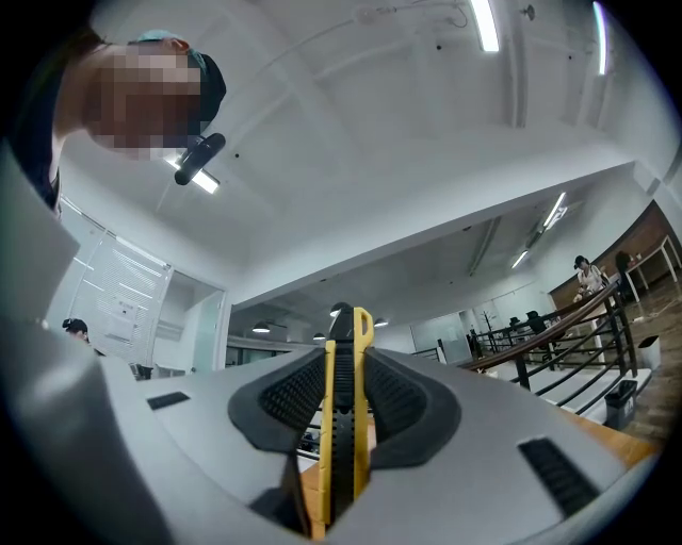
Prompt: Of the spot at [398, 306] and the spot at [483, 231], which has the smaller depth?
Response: the spot at [483, 231]

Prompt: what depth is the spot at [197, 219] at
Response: 2.36 m

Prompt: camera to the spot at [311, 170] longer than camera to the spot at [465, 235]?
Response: nope

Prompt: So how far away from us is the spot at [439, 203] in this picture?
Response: 1.41 m

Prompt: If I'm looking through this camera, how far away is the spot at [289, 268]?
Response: 2.08 m

